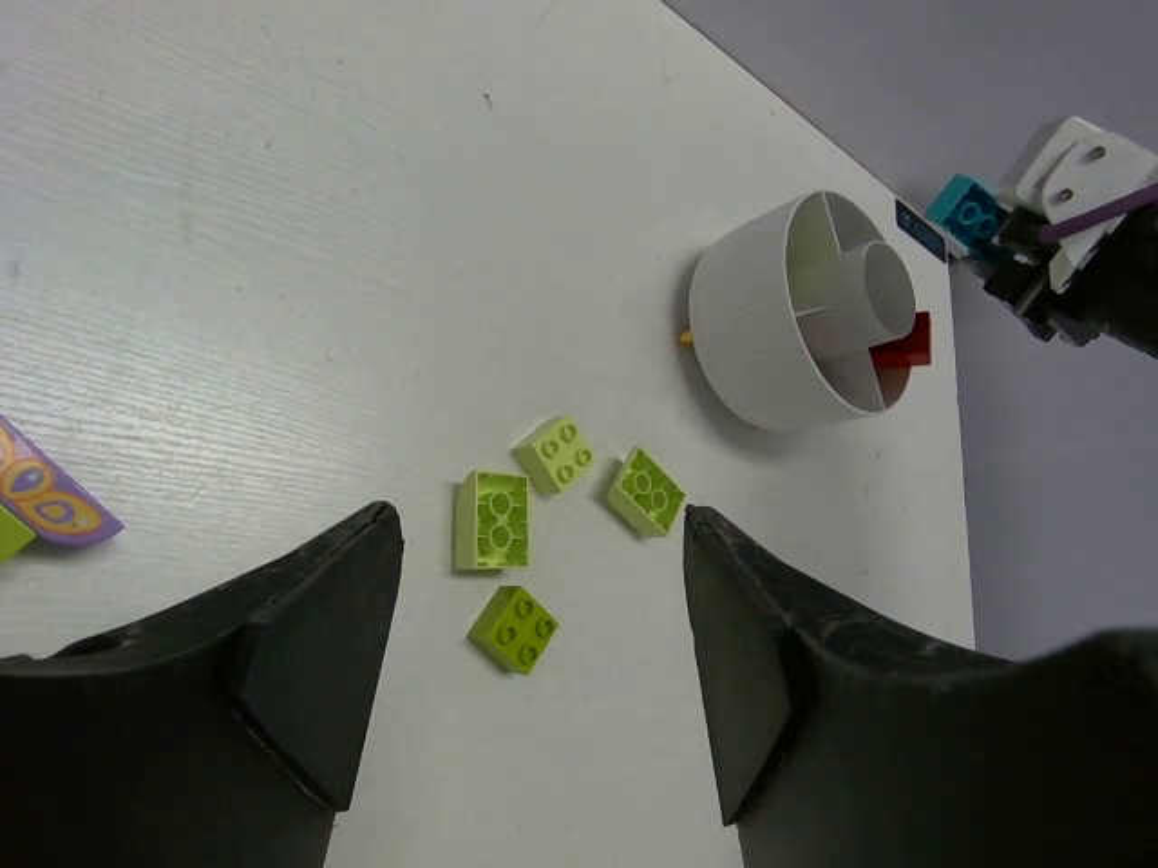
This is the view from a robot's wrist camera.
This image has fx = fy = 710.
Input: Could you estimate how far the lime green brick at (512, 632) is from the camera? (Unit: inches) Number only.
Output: 13.7
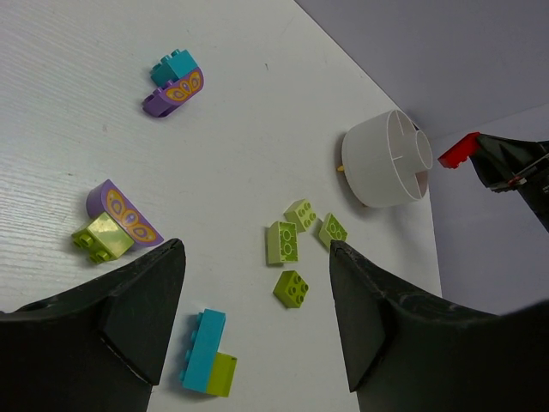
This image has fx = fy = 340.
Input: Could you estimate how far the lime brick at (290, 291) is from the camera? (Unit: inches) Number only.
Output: 15.1
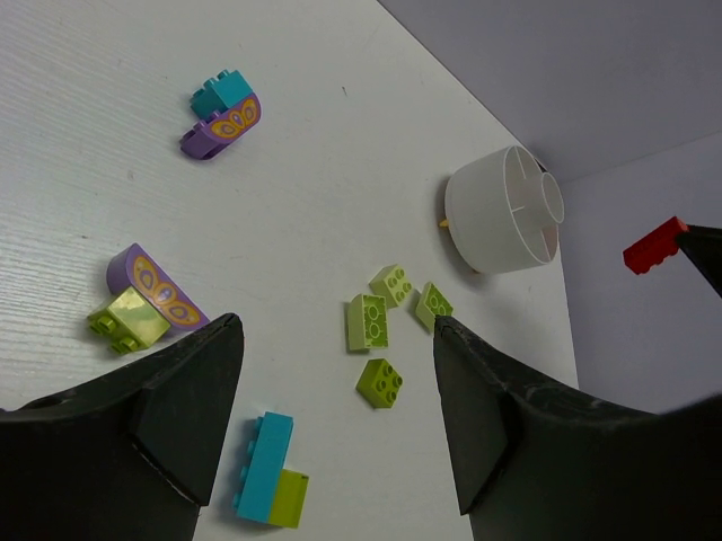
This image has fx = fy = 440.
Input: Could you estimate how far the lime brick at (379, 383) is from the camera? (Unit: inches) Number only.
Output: 15.0
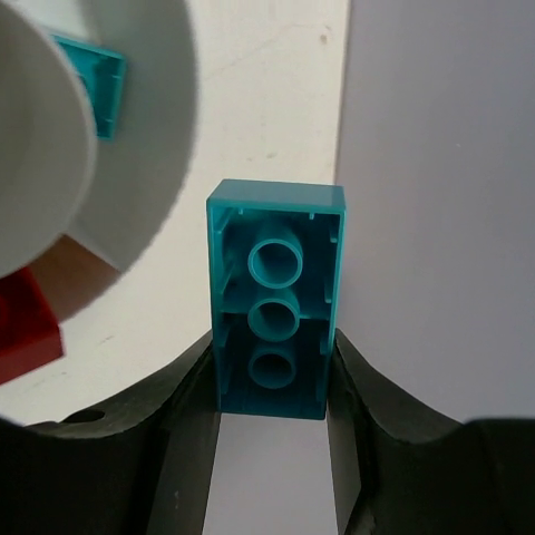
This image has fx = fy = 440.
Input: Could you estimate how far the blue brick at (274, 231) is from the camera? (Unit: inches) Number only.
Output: 4.1
